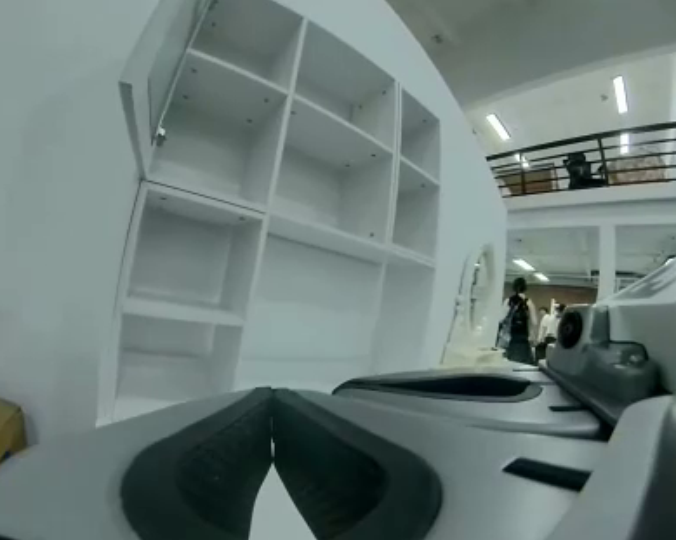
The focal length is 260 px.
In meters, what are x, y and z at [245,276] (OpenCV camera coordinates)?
(-0.211, 0.017, 0.581)

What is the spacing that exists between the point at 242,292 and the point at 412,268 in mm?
723

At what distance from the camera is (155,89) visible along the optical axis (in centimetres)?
25.4

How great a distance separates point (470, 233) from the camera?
1750 millimetres

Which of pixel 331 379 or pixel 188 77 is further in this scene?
pixel 331 379

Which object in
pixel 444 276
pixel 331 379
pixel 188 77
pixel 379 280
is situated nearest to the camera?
pixel 188 77

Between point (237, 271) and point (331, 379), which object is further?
point (331, 379)

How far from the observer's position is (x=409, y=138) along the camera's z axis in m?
1.116

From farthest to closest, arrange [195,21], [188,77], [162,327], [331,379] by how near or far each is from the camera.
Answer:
1. [331,379]
2. [162,327]
3. [188,77]
4. [195,21]

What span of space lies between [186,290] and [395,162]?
761mm

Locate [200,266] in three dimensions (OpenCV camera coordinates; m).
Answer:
(-0.384, -0.008, 0.671)

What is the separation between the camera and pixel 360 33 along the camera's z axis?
1092mm

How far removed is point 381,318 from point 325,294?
314mm

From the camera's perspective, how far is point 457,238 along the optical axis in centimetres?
162.6

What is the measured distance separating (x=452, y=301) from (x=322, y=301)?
1.005 m

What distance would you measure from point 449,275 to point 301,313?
103.1cm

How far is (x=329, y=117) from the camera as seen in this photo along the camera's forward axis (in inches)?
26.36

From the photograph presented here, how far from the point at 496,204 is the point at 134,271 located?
2.522 m

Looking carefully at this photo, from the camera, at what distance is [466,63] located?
3963 millimetres

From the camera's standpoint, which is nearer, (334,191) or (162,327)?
(162,327)

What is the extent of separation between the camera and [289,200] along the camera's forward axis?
85.6 cm

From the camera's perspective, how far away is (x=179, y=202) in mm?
472

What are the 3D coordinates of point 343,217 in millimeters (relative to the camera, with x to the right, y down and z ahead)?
(22, -190, 962)
